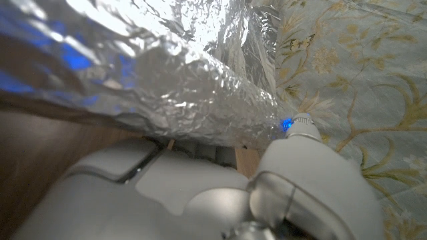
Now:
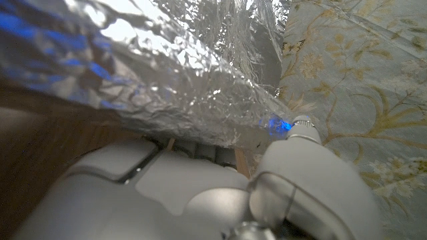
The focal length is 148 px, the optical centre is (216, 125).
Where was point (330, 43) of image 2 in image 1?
[343, 35]
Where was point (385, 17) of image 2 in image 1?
[404, 0]
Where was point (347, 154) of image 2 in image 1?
[376, 150]
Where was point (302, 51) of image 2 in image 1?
[313, 46]
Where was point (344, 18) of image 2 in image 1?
[356, 8]
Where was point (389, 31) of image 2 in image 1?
[410, 14]
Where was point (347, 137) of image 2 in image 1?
[373, 131]
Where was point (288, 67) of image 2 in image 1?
[299, 64]
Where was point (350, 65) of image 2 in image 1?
[368, 55]
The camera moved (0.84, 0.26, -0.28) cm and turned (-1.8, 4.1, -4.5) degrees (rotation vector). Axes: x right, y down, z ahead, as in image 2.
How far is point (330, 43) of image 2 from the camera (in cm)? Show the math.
In image 1: (343, 35)
Lens distortion: small, but non-square pixels can throw off triangulation
Depth by eye ≈ 47.4 cm
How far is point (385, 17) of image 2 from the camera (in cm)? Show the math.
In image 1: (404, 0)
Lens distortion: small, but non-square pixels can throw off triangulation
Depth by eye ≈ 41.7 cm
